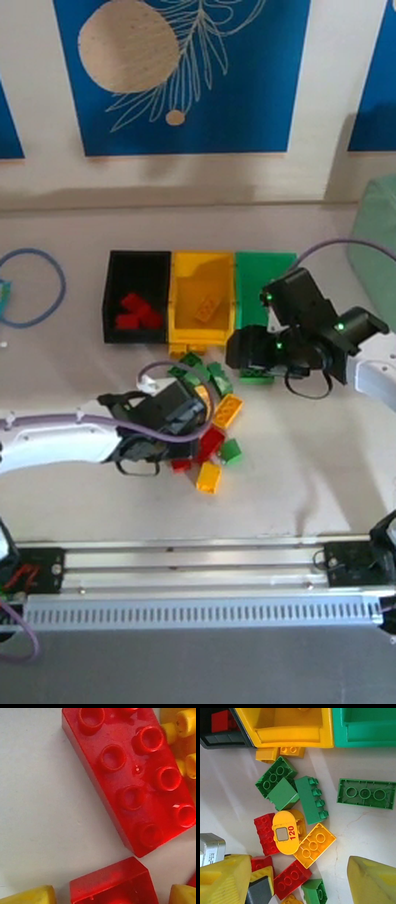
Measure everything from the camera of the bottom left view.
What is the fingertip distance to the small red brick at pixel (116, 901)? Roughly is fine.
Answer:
About 1 cm from the small red brick at pixel (116, 901).
